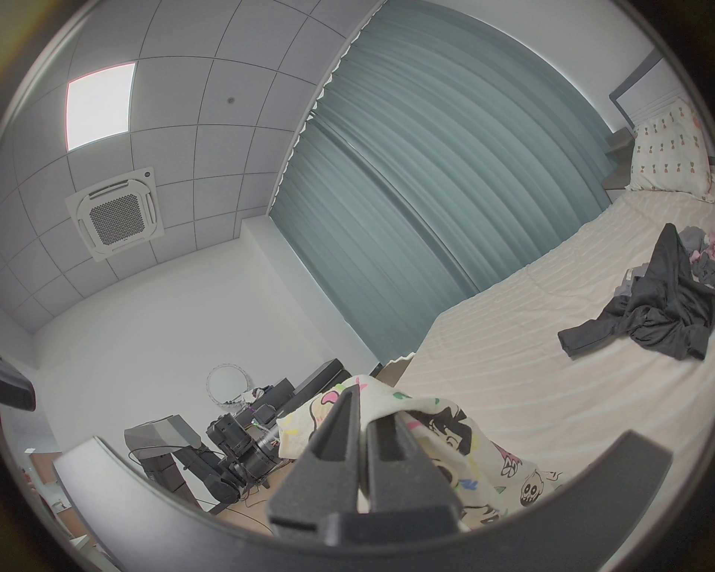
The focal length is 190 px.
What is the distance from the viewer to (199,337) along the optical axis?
1.844 metres

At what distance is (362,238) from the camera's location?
6.479 ft

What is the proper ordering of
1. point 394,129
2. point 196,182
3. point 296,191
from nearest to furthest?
point 394,129 < point 196,182 < point 296,191

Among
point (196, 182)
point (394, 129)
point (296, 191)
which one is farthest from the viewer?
point (296, 191)

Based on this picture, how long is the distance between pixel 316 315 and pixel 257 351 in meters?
0.887

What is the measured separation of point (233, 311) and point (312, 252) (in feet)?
4.289

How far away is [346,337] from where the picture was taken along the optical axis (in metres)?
2.533

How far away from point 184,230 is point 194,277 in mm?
644

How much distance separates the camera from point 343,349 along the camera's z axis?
7.967 feet

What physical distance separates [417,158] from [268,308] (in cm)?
246.9

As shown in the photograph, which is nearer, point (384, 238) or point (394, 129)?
point (394, 129)

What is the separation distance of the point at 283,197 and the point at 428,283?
7.272 feet

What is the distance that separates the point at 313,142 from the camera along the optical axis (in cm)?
183.6

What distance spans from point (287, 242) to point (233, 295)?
1091mm

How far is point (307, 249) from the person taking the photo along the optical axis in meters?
2.558

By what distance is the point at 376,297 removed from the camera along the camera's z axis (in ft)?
7.096

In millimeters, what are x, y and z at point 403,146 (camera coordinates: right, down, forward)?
(381, -1150, 1357)

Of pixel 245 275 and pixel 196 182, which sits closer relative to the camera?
pixel 196 182

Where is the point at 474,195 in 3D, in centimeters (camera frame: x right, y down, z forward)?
(86.9, -66.9, 120.9)

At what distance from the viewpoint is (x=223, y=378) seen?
5.841ft

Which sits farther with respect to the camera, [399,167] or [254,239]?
[254,239]

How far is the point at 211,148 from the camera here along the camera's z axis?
133.2cm

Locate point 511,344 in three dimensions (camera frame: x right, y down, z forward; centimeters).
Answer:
(57.3, 21.5, 58.3)
